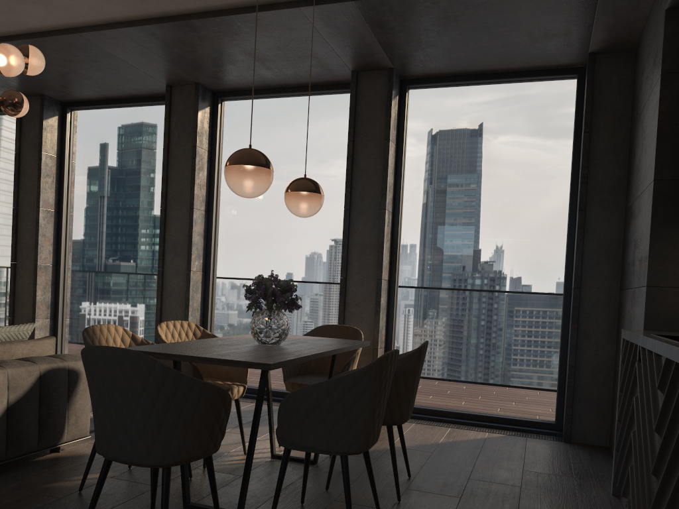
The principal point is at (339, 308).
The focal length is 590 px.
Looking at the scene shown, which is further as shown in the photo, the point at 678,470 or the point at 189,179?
the point at 189,179

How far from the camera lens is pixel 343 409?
2442mm

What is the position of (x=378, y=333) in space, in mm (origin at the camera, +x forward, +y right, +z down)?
(5046, 340, 220)

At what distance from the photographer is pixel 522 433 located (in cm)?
480

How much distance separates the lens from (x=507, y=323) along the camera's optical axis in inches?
196

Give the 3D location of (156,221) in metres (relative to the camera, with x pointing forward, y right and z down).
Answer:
(6.13, -1.91, -0.91)

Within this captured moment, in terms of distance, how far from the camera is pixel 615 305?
14.7ft

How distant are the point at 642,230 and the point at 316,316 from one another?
9.57 ft

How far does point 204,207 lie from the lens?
581 cm

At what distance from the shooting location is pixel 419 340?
523cm

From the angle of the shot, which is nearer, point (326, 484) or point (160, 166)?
point (326, 484)

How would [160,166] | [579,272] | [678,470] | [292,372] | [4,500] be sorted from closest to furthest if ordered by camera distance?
[678,470] → [4,500] → [292,372] → [579,272] → [160,166]

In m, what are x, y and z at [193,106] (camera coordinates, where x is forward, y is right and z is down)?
(5.66, -1.41, -1.95)

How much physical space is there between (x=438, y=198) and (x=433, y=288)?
796 millimetres

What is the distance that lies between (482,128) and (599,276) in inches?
63.2

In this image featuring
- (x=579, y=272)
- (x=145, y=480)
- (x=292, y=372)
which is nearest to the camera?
(x=145, y=480)

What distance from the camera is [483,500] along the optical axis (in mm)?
3144

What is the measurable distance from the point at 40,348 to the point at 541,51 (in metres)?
4.16

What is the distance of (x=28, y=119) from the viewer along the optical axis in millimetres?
6343

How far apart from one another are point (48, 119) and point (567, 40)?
5210 millimetres

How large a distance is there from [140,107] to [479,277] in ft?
13.0

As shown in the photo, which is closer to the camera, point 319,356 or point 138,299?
point 319,356

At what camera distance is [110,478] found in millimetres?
3173
